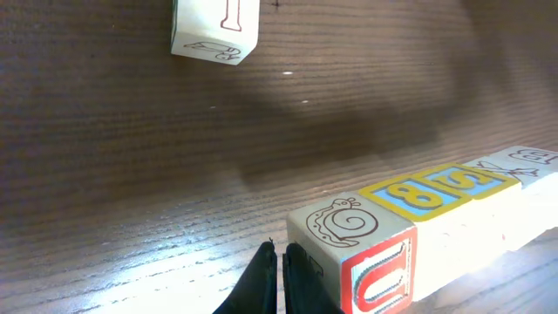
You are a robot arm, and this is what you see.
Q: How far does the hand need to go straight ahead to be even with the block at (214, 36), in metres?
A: About 0.045 metres, forward only.
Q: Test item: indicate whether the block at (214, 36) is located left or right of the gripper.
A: Left.
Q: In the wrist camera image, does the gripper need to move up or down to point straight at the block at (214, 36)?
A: Camera frame says up.
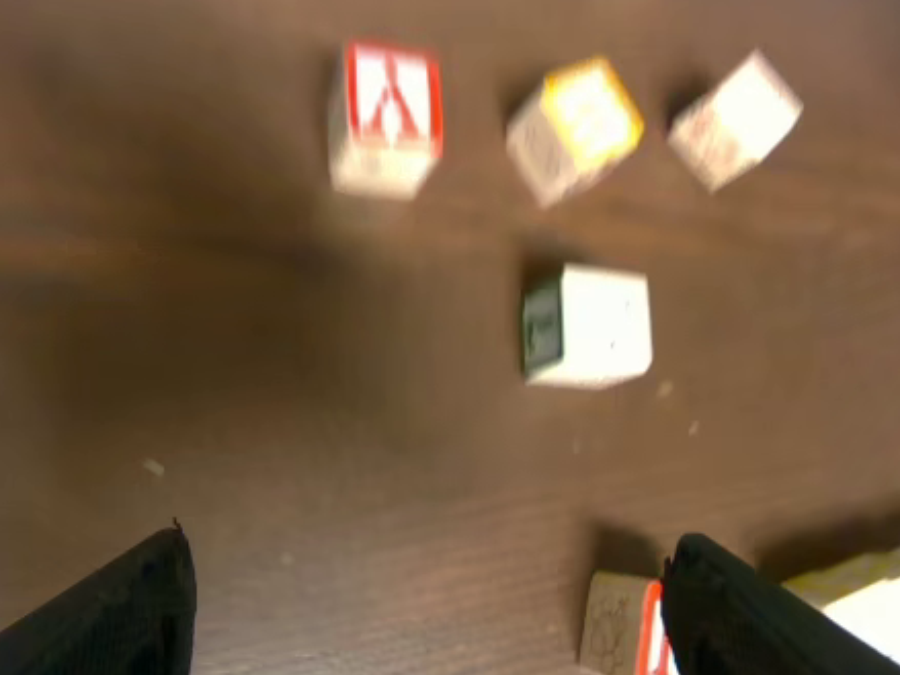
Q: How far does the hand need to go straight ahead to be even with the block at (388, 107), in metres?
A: About 0.133 metres, forward only.
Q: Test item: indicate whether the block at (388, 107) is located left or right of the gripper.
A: Left.
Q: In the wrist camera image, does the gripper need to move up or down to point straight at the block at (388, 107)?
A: Camera frame says up.
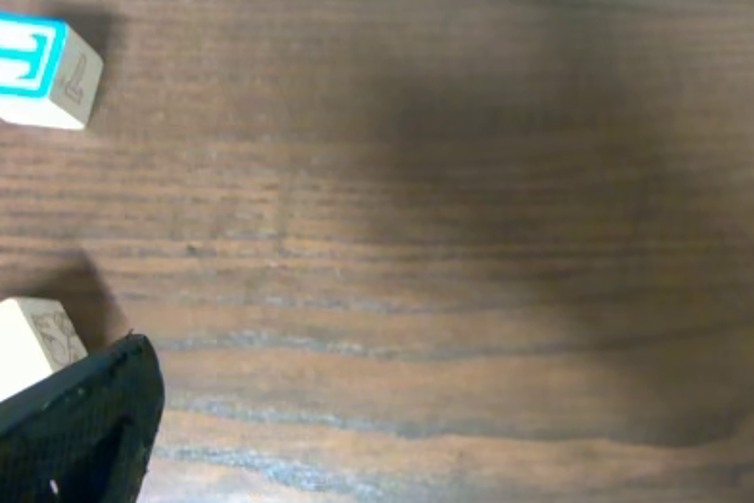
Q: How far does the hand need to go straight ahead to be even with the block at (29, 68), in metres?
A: About 0.132 metres, forward only.
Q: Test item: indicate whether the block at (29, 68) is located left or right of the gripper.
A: Left.
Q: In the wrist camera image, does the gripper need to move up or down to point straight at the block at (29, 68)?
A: Camera frame says up.
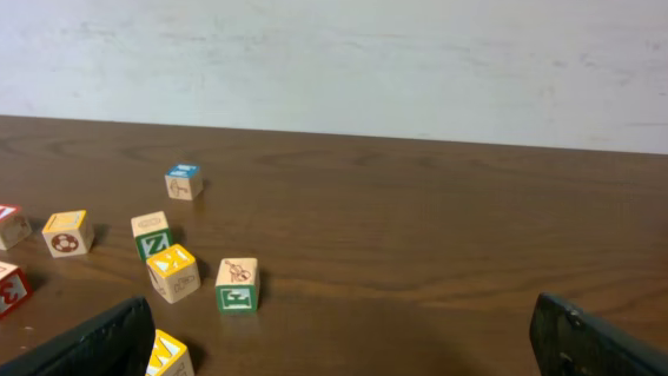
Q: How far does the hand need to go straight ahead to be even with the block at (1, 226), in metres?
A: About 0.224 metres, forward only.
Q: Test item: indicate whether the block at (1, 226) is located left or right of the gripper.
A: Left.
